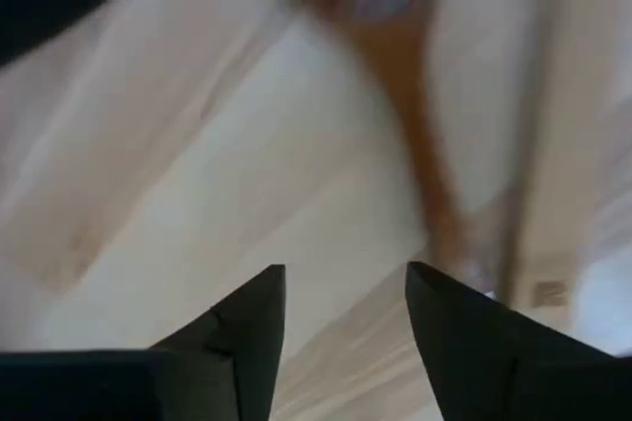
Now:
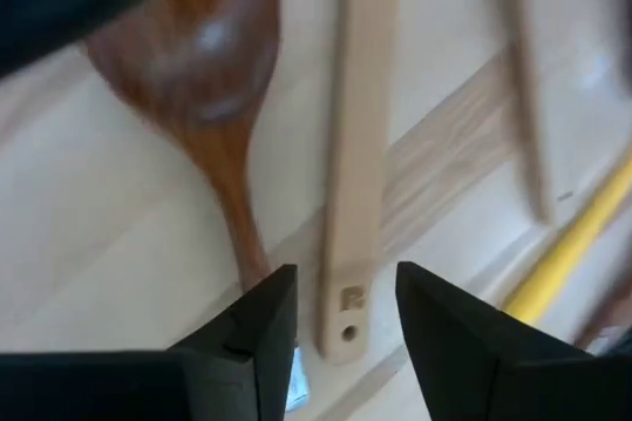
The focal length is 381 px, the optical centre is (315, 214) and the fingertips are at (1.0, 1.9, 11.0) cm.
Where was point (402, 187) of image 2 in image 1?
[631, 161]
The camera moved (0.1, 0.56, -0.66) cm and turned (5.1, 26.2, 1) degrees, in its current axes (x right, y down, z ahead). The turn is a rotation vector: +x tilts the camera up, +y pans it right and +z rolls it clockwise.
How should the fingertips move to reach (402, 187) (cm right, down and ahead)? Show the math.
In image 1: (631, 161)
Lens distortion: small
Without the rotation = (631, 161) rotated by (-5.1, -26.2, -1) degrees = (405, 200)
Shift in y = 200 - 187 = 13 px
Pixels from centre = 200 - 214 = -14 px
Depth = (focal length · move down - pixels from centre · move ahead) / shift = (381 · 0.56 - (-14) · (-0.66)) / 13 = (213.36 - 9.24) / 13 = 204.12 / 13 = 15.7 cm
Right of the camera = (x - centre x) · depth / focal length = (402 - 315) · 15.7 / 381 = 3.6 cm
Down from the camera = (y - centre y) · depth / focal length = (187 - 214) · 15.7 / 381 = -1.1 cm
Offset = (right, down, depth) - fingertips = (3.6, -1.1, 15.7) - (1.0, 1.9, 11.0) = (2.6, -3.0, 4.7) cm
Would closing now pinch that exact spot? no
